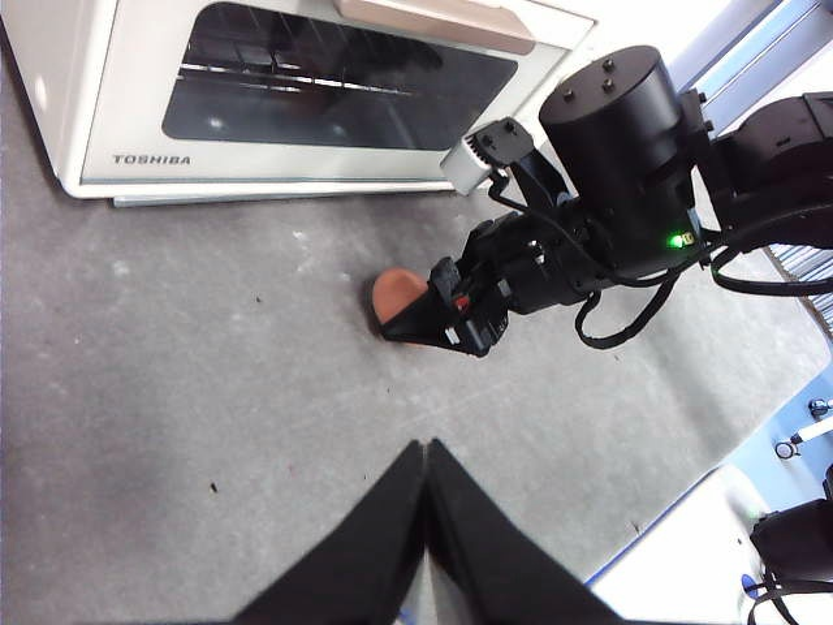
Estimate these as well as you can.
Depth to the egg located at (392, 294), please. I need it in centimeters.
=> 40.7
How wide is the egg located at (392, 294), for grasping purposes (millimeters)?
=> 39
